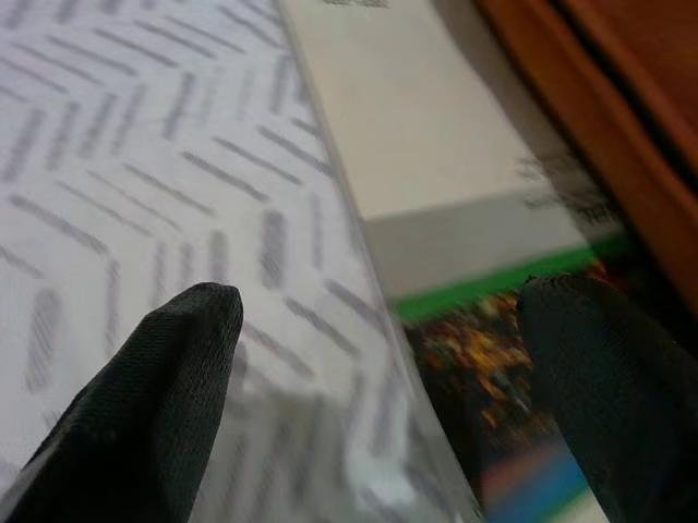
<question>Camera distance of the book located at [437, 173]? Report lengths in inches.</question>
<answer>7.6 inches</answer>
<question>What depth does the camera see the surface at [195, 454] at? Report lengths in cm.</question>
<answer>7.4 centimeters</answer>
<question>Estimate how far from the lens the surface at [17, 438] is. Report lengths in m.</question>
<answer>0.126 meters</answer>
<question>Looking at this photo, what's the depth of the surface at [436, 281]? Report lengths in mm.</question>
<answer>176 millimeters</answer>
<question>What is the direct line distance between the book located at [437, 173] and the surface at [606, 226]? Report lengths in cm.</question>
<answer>8.8 centimeters</answer>
